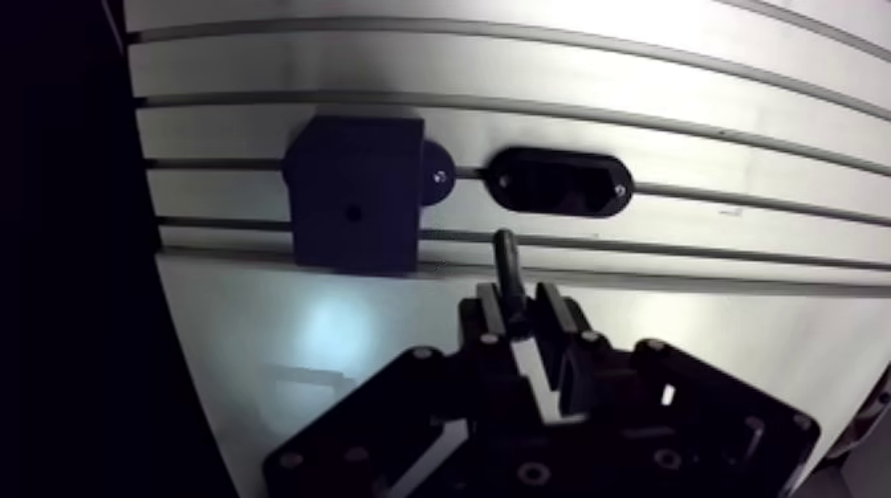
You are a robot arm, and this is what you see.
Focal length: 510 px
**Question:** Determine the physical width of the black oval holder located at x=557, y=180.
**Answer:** Roughly 4.3 centimetres.

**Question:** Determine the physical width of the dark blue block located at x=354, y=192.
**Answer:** Around 7.7 centimetres across.

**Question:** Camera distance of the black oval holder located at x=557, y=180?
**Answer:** The camera is 32.9 centimetres from the black oval holder located at x=557, y=180.

